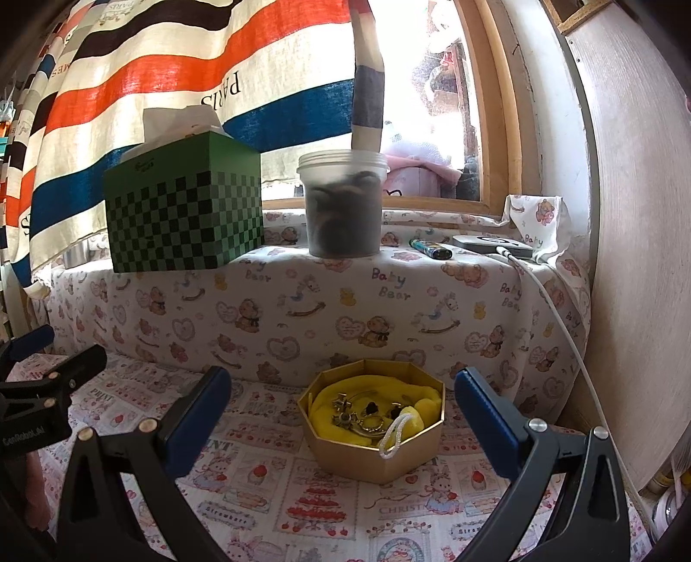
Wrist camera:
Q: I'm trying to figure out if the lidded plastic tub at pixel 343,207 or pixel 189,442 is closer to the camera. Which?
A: pixel 189,442
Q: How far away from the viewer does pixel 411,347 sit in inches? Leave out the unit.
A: 10.2
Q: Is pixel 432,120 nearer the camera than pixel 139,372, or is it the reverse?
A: pixel 139,372
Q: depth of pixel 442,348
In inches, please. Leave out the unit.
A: 10.0
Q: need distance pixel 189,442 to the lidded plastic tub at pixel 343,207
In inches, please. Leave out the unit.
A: 8.8
